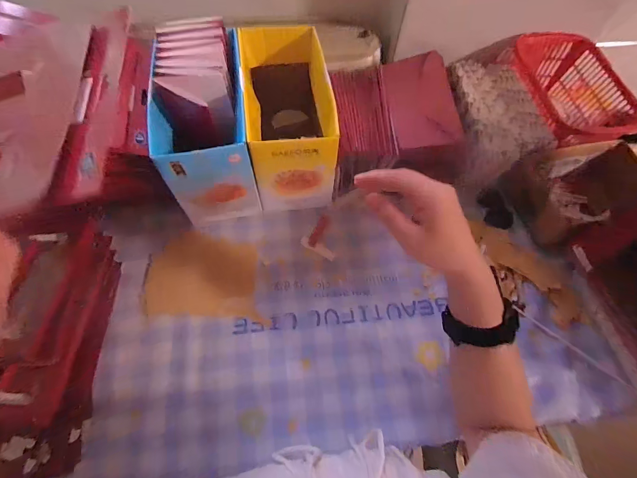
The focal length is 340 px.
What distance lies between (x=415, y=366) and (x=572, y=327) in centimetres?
22.8

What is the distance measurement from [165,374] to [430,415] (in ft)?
1.11

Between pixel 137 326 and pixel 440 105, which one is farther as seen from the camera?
pixel 440 105

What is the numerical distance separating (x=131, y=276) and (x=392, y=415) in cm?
39.8

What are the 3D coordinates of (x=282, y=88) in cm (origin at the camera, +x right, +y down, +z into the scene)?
(-6.4, -27.1, 60.7)

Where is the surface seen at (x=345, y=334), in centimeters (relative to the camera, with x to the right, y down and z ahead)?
(3.7, 13.0, 46.2)

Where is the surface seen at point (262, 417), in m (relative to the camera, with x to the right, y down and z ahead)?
(-0.068, 0.219, 0.414)

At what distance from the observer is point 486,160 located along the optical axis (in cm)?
51.1

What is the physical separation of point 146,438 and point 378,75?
1.951 feet

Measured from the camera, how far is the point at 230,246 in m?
0.52

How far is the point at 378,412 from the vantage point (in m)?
0.42

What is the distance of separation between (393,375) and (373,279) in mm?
133

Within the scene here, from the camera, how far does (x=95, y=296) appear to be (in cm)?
45.5

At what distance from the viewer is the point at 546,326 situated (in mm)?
472

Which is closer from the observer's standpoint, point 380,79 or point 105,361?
point 105,361

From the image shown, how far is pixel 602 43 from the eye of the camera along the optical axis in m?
0.89

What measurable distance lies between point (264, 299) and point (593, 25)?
2.407 ft

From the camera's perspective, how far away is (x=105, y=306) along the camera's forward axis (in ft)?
1.49

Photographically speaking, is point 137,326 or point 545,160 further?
point 545,160

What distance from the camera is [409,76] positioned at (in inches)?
21.18

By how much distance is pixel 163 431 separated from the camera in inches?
15.75
